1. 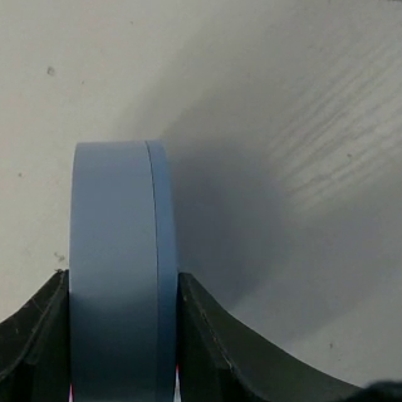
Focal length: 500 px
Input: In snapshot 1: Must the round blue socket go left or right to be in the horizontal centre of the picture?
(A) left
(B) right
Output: B
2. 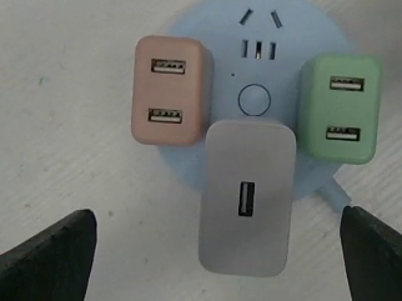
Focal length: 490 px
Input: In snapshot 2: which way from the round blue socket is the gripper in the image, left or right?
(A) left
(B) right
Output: A
